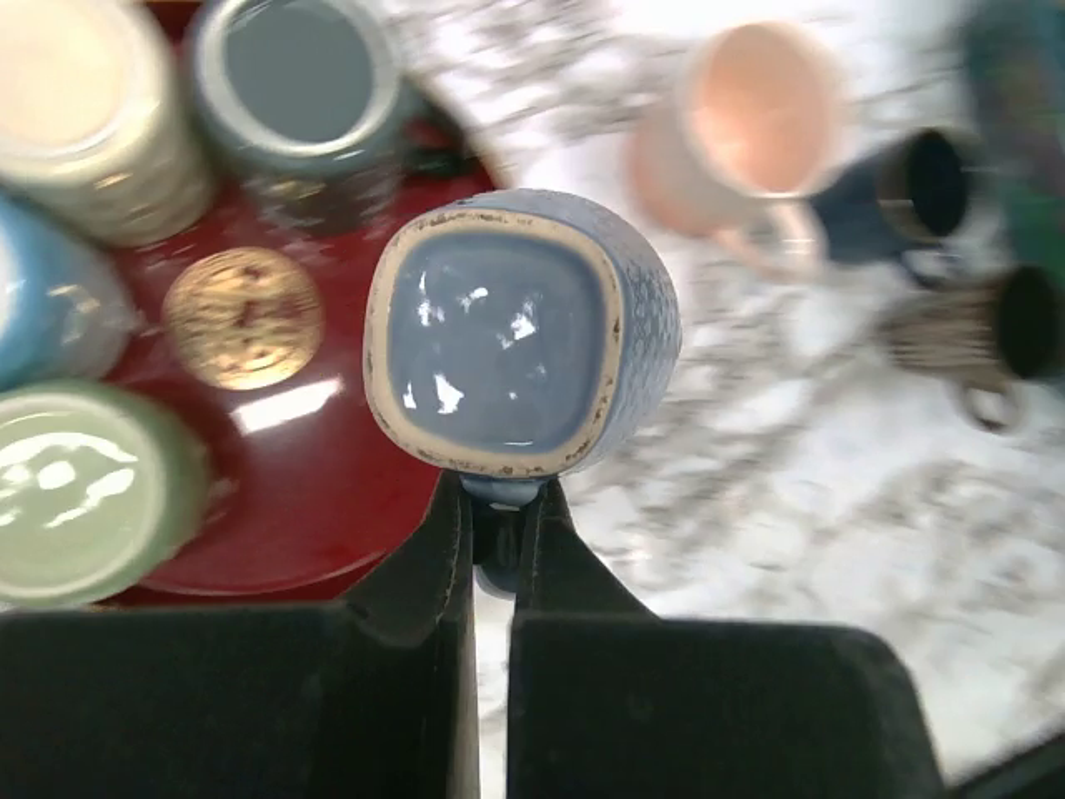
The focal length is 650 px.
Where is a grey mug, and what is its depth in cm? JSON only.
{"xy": [298, 74], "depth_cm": 25.3}
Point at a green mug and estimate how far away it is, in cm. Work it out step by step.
Location: (84, 493)
Edges: (104, 385), (104, 598)
Size in the image = 598 − 385 = 213 px
Physical size ≈ 7.8 cm
Distance from the camera = focal length × physical size ÷ size in the image = 650 × 7.8 ÷ 213 = 23.8 cm
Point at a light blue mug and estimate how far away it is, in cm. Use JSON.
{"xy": [50, 308], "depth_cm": 24.5}
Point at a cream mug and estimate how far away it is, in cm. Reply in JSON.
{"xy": [84, 109], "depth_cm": 23.5}
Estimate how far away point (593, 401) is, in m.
0.105
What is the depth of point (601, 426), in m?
0.107
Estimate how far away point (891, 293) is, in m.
0.435
